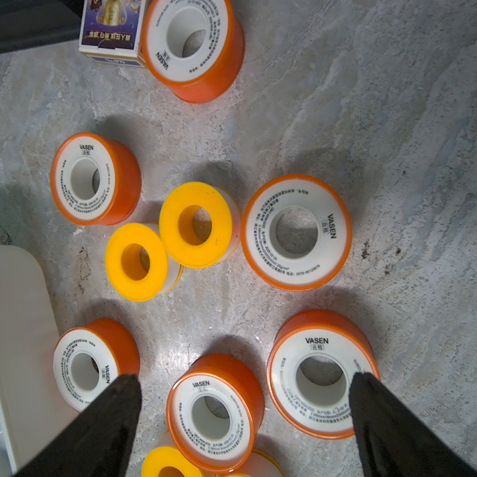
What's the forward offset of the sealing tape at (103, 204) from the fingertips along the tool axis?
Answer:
Around 134 millimeters to go.
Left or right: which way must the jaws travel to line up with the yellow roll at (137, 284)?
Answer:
Confirmed: left.
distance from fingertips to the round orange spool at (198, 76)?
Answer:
Approximately 174 millimeters.
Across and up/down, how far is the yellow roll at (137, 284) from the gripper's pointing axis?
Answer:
Move the gripper 80 millimeters left and 35 millimeters down.
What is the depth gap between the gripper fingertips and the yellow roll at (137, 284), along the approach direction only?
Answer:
Approx. 106 millimeters.
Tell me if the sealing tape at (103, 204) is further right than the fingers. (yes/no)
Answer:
no
